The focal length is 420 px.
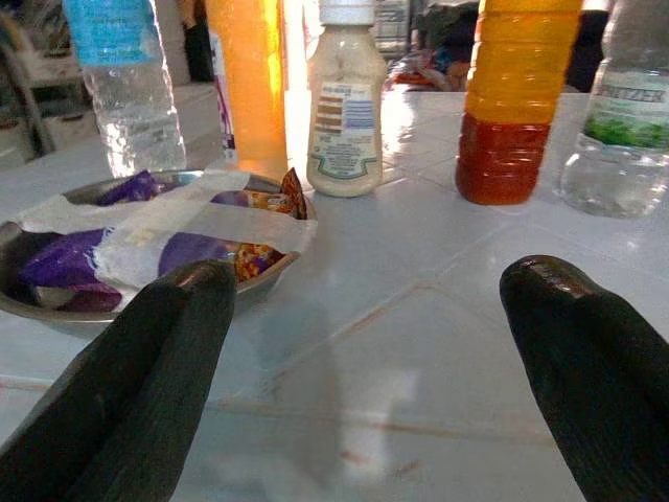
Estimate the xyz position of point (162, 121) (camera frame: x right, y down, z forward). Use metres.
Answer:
(-0.139, -0.100, 0.340)

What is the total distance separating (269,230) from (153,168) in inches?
7.83

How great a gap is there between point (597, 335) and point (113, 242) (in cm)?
18.4

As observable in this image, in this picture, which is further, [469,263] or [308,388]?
[469,263]

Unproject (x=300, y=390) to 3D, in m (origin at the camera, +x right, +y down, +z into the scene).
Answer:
(-0.013, 0.055, 0.161)

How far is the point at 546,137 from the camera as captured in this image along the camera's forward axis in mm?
300

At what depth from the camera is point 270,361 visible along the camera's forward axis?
17.3cm

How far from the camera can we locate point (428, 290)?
21.8cm

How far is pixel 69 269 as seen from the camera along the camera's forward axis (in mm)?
184

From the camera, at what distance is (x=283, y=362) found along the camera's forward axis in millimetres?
173

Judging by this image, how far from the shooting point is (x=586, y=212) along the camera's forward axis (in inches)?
11.57

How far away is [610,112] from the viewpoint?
28.2 centimetres

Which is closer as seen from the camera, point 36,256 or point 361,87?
point 36,256

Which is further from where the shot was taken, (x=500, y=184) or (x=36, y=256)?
(x=500, y=184)

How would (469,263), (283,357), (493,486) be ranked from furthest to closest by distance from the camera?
1. (469,263)
2. (283,357)
3. (493,486)

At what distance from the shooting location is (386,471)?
134 millimetres

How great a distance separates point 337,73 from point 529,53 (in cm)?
12.6

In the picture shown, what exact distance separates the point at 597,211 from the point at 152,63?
342 millimetres

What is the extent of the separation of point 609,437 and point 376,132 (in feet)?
0.890

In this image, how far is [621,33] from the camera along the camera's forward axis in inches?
10.43

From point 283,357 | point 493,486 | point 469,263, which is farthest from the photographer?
point 469,263

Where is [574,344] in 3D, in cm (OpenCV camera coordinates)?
(4.2, 1.7, 7.3)

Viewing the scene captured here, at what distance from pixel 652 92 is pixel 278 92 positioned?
245 millimetres
